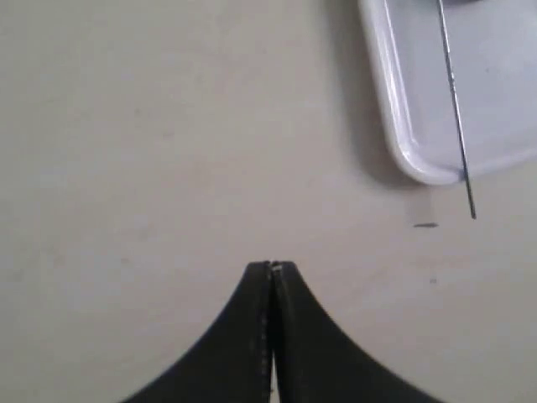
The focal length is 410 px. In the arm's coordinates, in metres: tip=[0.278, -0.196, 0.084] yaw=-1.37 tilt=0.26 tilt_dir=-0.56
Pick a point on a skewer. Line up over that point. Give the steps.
Skewer: pixel (454, 91)
Spot straight below the gripper: (236, 212)
Error right in the image ≈ 0.118 m
Error up in the image ≈ 0.063 m
Image right, in the arm's axes = (cos(yaw), sin(yaw)) = (cos(-1.37), sin(-1.37)) = (0.199, -0.980)
Image up, in the arm's axes = (-sin(yaw), cos(yaw)) = (0.980, 0.199)
Move = error right * image right + error up * image up = 0.118 * (0.199, -0.980) + 0.063 * (0.980, 0.199) = (0.085, -0.103) m
New position = tip + move = (0.278, -0.196) + (0.085, -0.103) = (0.363, -0.299) m
Length of the move = sqrt(0.085^2 + (-0.103)^2) = 0.134 m
Lined up before the move (within 0.02 m)? 0.134 >= 0.02, so no
